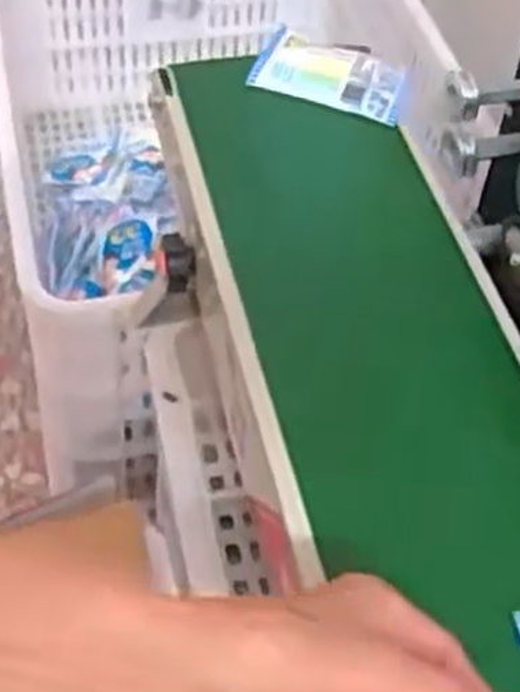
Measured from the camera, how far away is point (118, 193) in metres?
1.167

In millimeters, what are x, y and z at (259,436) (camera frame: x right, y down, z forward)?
(0, 45, 550)

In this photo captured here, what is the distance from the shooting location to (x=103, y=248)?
3.319 feet

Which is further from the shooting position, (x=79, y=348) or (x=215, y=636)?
(x=79, y=348)

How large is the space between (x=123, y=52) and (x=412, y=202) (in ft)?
2.376

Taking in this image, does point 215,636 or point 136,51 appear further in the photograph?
point 136,51

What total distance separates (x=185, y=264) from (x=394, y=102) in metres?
0.173

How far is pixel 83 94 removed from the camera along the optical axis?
1.290 m

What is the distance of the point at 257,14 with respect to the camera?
1251 mm

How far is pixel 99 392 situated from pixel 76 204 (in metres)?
0.389

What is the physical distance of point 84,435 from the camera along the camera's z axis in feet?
2.917

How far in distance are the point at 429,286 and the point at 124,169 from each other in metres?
0.647

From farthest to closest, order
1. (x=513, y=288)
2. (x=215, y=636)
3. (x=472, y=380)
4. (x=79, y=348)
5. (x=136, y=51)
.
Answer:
(x=136, y=51), (x=79, y=348), (x=472, y=380), (x=513, y=288), (x=215, y=636)

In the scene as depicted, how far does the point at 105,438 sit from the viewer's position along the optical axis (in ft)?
2.962

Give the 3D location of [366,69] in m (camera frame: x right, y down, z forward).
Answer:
(0.072, -0.185, 0.679)

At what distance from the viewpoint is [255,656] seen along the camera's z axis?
34.7 centimetres

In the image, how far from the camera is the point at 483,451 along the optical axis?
0.650m

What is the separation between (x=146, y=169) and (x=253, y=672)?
0.920 meters

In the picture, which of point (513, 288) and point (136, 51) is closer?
point (513, 288)

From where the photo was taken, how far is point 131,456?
92.4 cm

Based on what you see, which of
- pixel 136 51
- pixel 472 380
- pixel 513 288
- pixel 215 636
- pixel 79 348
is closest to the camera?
pixel 215 636

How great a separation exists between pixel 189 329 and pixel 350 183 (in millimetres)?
158

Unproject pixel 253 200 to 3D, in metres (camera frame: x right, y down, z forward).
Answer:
(-0.004, -0.099, 0.701)
